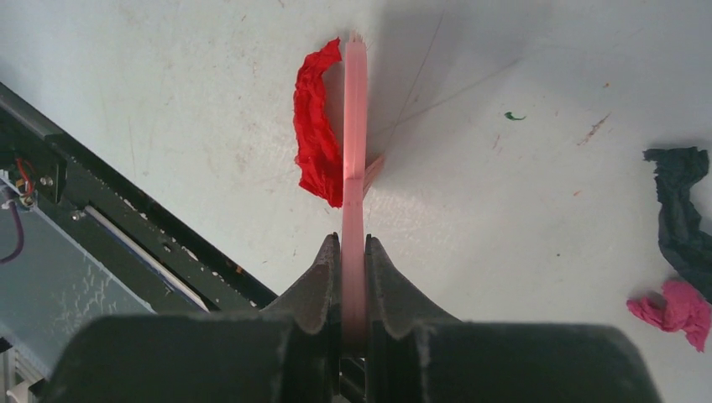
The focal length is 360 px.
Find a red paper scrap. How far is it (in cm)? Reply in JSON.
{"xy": [320, 161], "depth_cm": 27.3}
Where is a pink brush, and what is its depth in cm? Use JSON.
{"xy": [354, 126], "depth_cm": 15.4}
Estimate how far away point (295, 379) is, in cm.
3.4
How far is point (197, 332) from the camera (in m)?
0.034
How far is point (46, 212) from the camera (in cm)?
48.9
